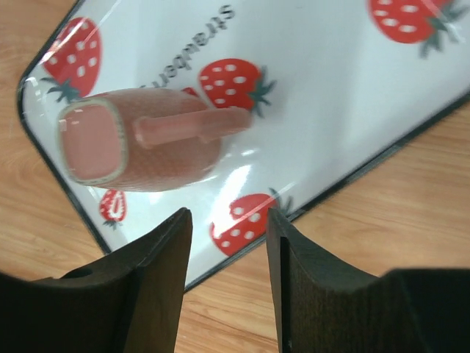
Gripper needs to go left or right to reach the pink mug? Tell me briefly.
It's left for the pink mug.
Is the white strawberry tray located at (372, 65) beyond where the jaws end up after a 23 centimetres advance along their pointing direction? Write 1 for yes and 0 for no.
0
What's the sideways correction so the jaws line up with the white strawberry tray? Tell me briefly.
9.8 centimetres right or so.
would 4 centimetres of forward travel leave the gripper short of the pink mug
Write 1 for yes and 0 for no.
1
